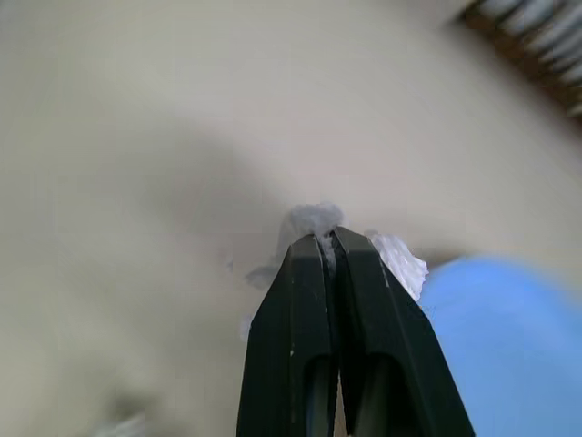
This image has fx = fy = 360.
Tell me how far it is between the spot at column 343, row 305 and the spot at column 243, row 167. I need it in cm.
15.4
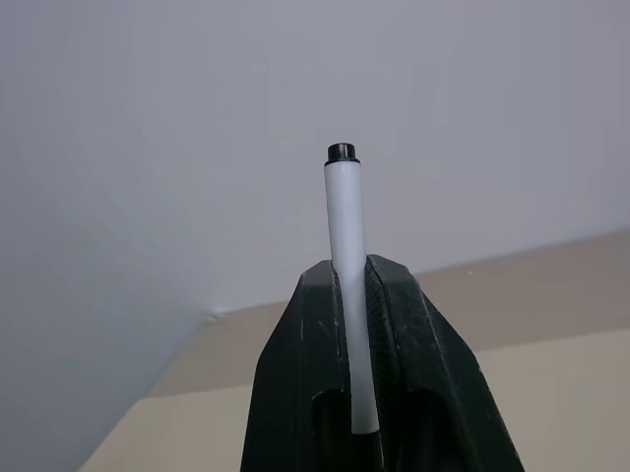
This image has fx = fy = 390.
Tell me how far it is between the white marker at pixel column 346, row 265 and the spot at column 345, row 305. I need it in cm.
0.9
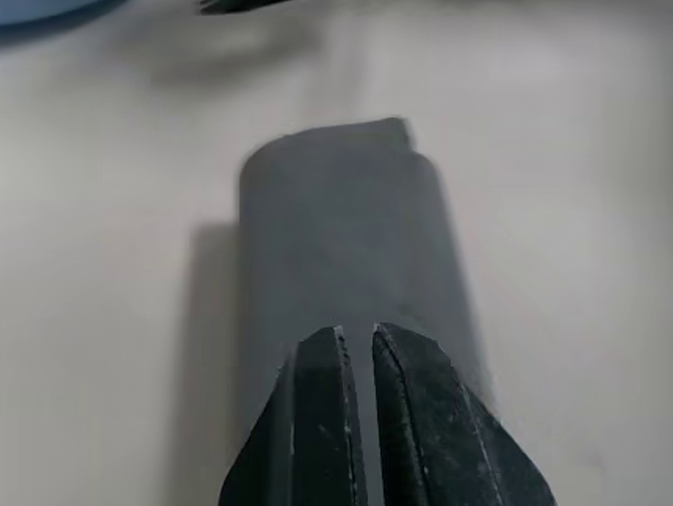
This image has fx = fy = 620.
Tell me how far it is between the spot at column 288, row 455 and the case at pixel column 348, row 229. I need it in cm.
9.4
